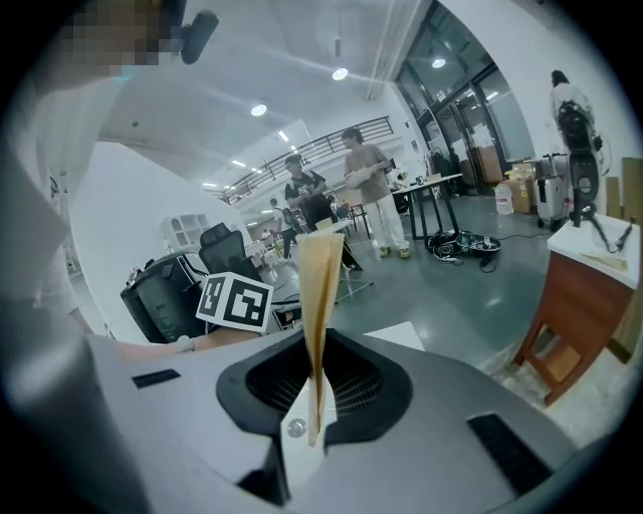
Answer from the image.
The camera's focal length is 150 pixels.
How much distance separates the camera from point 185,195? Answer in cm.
249.5 centimetres
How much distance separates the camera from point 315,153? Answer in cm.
535.5 centimetres
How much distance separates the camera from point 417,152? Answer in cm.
404.4 centimetres
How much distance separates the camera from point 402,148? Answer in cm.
472.5 centimetres
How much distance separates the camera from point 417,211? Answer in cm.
348.6 centimetres
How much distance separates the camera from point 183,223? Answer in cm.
224.4 centimetres
